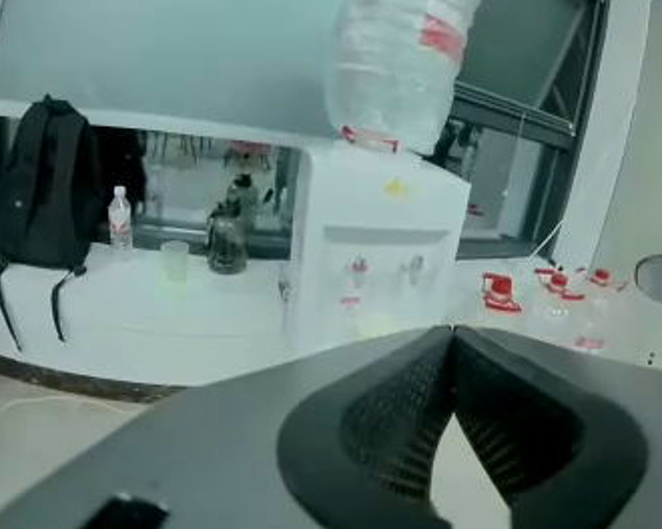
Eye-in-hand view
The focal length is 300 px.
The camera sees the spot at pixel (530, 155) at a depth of 1315 mm.
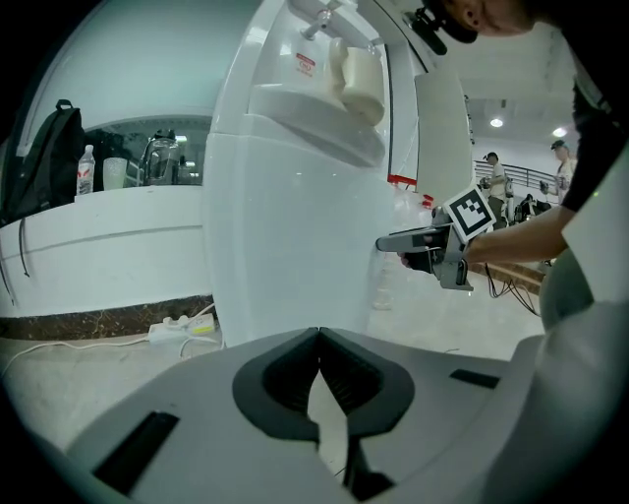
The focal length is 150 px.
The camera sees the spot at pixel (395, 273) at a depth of 532 mm.
